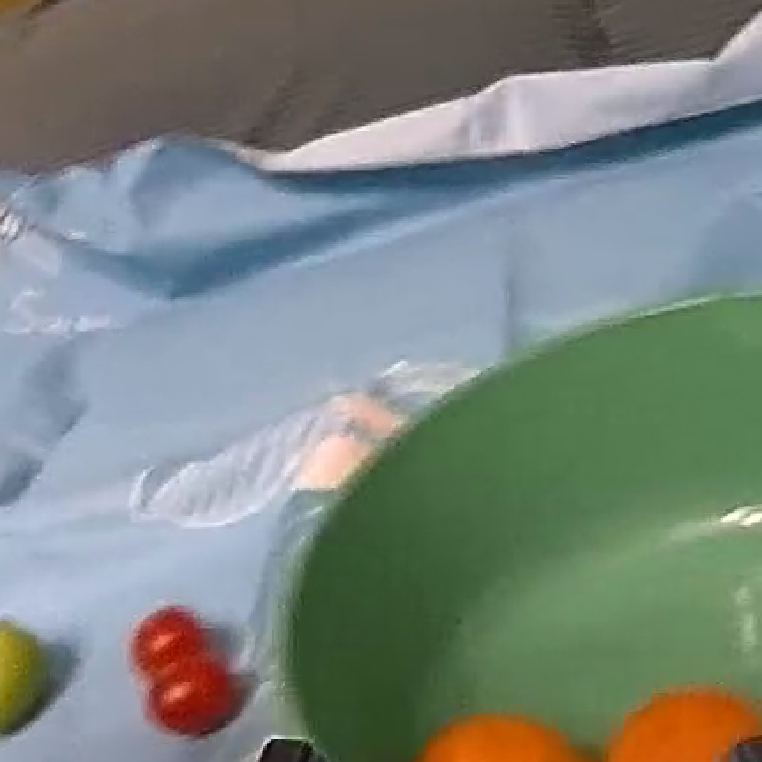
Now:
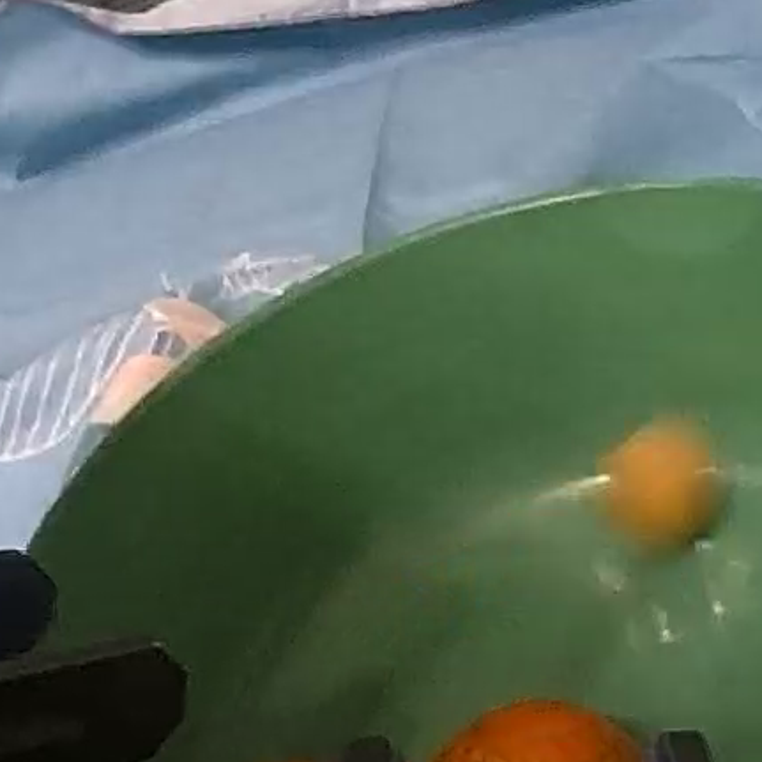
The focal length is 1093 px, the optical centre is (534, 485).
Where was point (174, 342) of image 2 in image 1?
[361, 428]
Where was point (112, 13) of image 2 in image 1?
[259, 151]
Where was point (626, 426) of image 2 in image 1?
[733, 481]
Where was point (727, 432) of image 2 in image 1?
out of view
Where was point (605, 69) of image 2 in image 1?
[697, 203]
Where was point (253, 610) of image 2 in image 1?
[454, 618]
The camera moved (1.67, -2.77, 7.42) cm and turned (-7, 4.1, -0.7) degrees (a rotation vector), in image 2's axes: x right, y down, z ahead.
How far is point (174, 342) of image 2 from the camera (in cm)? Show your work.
Same point in image 1: (361, 428)
Lens distortion: too large to triangulate
Depth ≈ 31.8 cm
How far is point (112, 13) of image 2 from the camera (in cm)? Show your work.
Same point in image 1: (259, 151)
Lens distortion: too large to triangulate
Depth ≈ 51.5 cm
